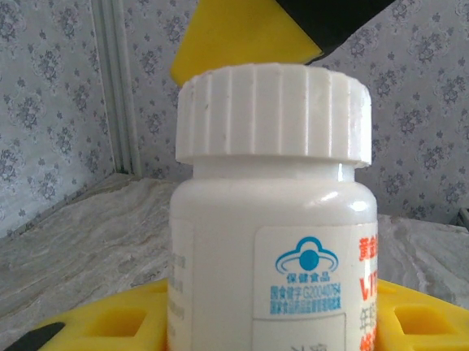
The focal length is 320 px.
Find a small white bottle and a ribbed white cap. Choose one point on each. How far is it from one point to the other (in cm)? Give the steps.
Small white bottle: at (273, 221), depth ≈ 4.9 cm
Ribbed white cap: at (293, 110), depth ≈ 5.1 cm
Difference in the image plane ≈ 1.8 cm
Depth difference = 5.1 − 4.9 = 0.2 cm
Total distance = √(difference in the image plane² + depth difference²) = √(1.8² + 0.2²) = 1.8 cm
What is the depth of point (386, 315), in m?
0.067
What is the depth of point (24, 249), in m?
0.450
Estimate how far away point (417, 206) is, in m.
0.655
